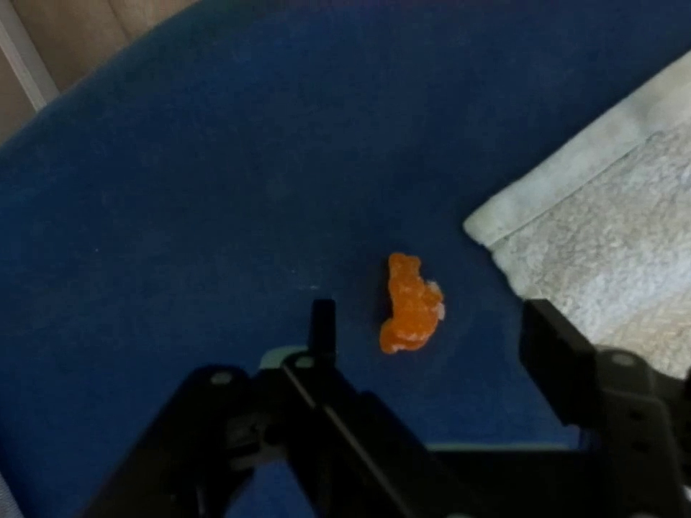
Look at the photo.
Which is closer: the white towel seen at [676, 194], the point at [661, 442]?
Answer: The point at [661, 442].
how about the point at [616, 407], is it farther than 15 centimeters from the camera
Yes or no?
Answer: No.
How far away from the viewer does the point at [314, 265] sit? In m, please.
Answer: 0.189 meters.
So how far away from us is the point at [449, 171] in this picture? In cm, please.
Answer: 18.1 centimeters.
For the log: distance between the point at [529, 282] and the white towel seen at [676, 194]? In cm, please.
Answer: 5.4 centimeters.
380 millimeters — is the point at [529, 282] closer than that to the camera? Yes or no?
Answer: Yes.
